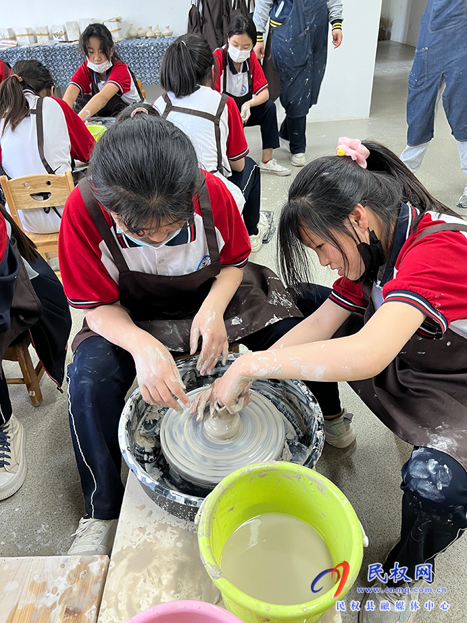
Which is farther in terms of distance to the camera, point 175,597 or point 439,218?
point 439,218

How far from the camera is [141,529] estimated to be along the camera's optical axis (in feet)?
3.26

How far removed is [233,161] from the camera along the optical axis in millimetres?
2371

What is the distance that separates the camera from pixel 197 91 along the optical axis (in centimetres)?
213

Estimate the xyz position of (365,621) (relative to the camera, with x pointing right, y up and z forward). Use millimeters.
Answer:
(334, -784, 1156)

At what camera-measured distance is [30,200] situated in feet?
7.11

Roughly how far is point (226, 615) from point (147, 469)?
1.80 ft

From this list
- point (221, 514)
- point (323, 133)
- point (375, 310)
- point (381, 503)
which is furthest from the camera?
point (323, 133)

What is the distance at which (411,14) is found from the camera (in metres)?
8.58

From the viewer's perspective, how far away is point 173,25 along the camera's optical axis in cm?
518

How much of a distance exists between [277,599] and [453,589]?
699mm

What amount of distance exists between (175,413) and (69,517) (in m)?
0.61

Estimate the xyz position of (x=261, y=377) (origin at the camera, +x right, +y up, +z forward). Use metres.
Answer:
(0.06, -0.15, 1.02)

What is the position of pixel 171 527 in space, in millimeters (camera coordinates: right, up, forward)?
(-136, -470, 999)

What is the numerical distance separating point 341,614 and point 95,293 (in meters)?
1.09

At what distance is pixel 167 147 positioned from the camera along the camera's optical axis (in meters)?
1.03

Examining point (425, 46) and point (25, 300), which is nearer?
point (25, 300)

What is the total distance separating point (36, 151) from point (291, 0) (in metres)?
2.43

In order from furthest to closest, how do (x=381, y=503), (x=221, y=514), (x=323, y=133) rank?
1. (x=323, y=133)
2. (x=381, y=503)
3. (x=221, y=514)

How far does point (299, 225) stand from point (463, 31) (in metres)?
2.38

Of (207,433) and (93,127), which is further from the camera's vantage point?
(93,127)

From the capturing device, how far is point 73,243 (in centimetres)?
125

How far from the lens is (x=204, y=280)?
4.57 feet
